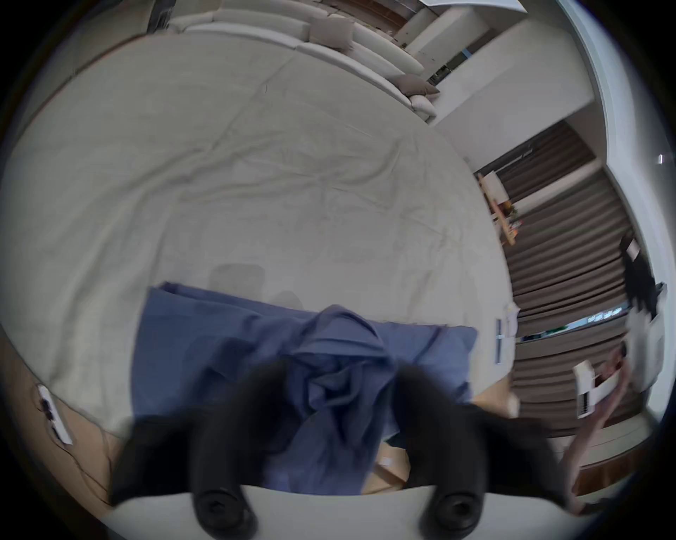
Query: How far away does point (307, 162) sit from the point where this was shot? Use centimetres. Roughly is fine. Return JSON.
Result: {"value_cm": 25}
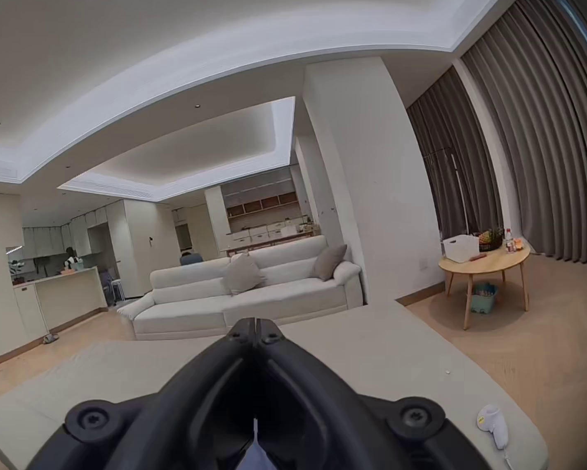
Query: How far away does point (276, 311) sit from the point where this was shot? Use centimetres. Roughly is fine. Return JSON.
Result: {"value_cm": 209}
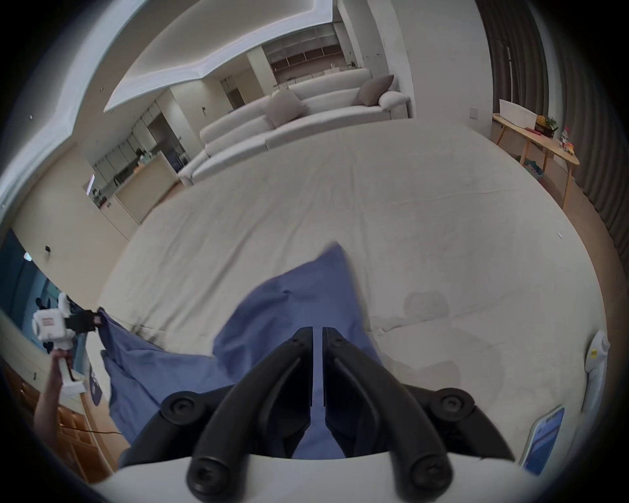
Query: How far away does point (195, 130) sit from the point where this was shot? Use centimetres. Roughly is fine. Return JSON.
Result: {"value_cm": 349}
